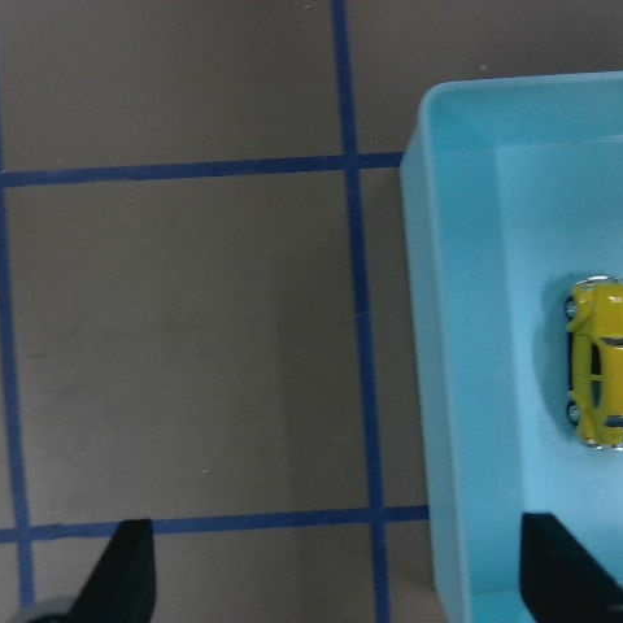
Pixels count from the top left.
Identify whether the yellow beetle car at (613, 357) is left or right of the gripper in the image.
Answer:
Right, as far as I can tell.
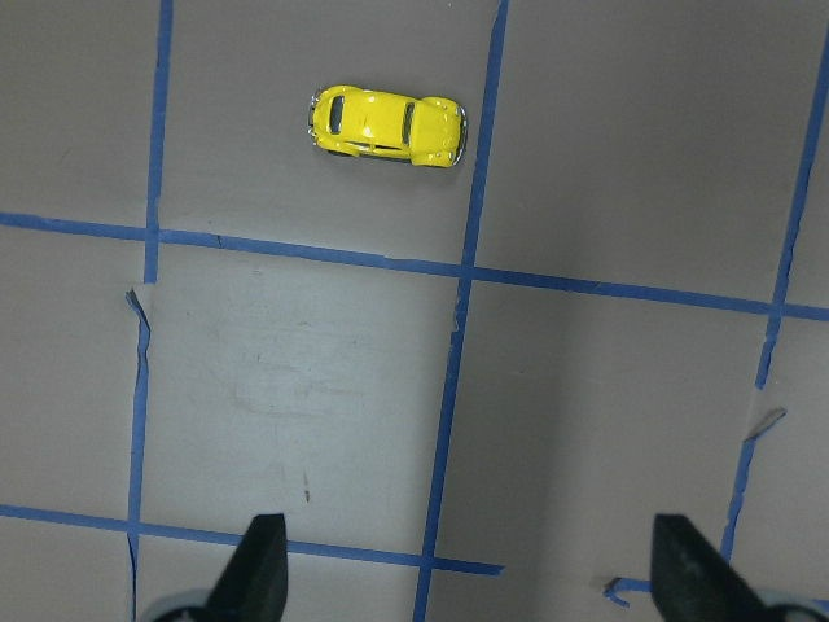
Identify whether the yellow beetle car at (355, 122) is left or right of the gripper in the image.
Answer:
Left, as far as I can tell.
